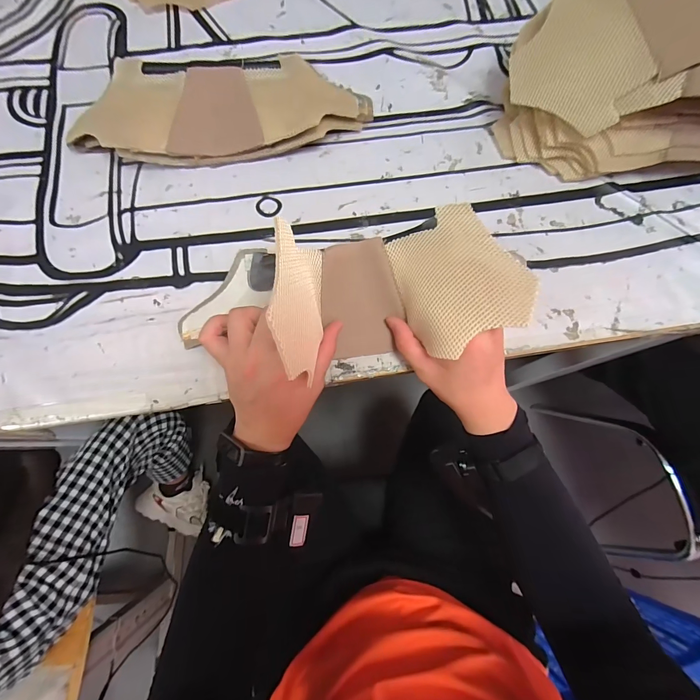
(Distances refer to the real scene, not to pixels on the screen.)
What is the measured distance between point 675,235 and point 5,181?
0.786 metres

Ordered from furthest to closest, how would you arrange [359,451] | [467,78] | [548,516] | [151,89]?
[359,451], [467,78], [151,89], [548,516]

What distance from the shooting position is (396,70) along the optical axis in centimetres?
46.6

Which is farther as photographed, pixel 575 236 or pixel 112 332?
pixel 575 236

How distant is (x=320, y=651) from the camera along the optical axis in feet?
1.352

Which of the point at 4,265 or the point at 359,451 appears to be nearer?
the point at 4,265

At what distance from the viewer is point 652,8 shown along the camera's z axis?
32.8cm

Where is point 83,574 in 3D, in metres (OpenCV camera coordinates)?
(-0.433, 0.365, 0.565)

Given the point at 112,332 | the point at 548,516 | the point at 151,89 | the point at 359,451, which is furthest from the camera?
the point at 359,451

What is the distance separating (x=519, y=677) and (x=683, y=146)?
0.603m

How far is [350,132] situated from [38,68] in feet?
1.380

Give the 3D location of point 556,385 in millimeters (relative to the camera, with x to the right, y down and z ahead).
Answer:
(577, 100, 969)

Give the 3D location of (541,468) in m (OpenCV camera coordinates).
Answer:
(0.184, 0.114, 0.334)

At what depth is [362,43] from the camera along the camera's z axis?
1.562 feet

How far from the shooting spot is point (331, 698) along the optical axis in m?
0.349

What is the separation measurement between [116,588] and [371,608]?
89.0 centimetres

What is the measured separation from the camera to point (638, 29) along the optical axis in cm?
33.3

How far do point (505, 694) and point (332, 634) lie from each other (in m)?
0.192

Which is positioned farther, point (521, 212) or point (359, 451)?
point (359, 451)

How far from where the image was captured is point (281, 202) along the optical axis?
41.9 cm

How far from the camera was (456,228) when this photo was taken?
0.321 metres

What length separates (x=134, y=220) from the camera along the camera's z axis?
406mm

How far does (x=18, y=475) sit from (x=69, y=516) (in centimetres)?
13.5
